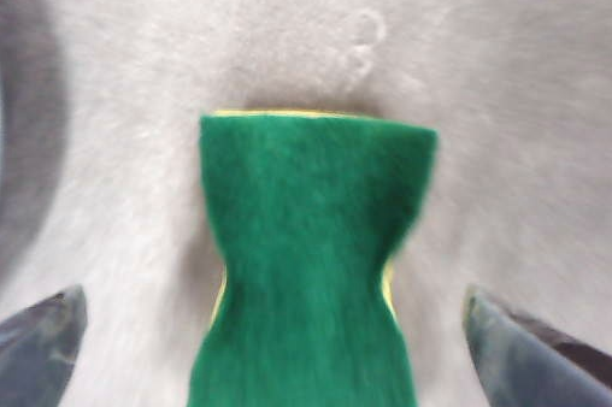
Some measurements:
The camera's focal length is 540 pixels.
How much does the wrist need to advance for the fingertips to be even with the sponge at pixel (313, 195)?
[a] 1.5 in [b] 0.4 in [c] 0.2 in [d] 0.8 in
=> [d]
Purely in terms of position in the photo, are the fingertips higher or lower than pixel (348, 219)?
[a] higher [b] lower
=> [b]
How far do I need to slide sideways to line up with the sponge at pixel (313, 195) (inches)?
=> Right by 0.4 in
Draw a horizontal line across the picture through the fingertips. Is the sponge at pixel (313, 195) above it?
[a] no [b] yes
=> [b]
